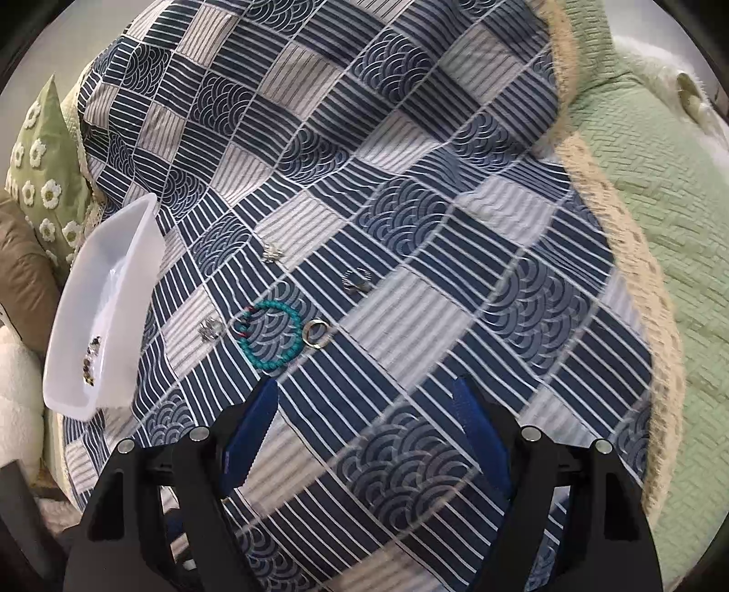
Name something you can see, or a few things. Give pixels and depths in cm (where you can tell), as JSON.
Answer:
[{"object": "green bedspread", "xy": [661, 205]}, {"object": "turquoise bead bracelet", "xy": [270, 335]}, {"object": "cloth", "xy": [410, 228], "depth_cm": 24.6}, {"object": "green flowered pillow", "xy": [41, 182]}, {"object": "plain ring", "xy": [315, 333]}]

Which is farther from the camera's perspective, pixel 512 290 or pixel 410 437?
pixel 512 290

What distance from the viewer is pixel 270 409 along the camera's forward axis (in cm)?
10.2

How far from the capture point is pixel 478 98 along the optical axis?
232 mm

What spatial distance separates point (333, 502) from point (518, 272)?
0.719 ft

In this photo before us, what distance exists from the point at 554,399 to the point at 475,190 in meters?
0.198

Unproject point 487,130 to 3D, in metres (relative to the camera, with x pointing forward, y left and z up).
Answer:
(0.249, -0.140, 0.194)

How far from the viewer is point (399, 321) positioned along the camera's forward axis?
0.689 ft

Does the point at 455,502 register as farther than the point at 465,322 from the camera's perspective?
No

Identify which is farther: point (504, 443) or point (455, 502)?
point (455, 502)

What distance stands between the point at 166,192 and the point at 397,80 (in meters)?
0.356

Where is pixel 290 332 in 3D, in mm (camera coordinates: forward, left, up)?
(223, 59, -24)

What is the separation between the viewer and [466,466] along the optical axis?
15.5 centimetres

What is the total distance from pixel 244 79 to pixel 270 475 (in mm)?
395

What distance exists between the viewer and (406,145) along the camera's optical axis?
11.26 inches

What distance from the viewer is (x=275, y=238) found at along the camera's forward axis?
0.884 feet

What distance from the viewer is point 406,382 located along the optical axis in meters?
0.189

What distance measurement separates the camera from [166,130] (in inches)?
10.15
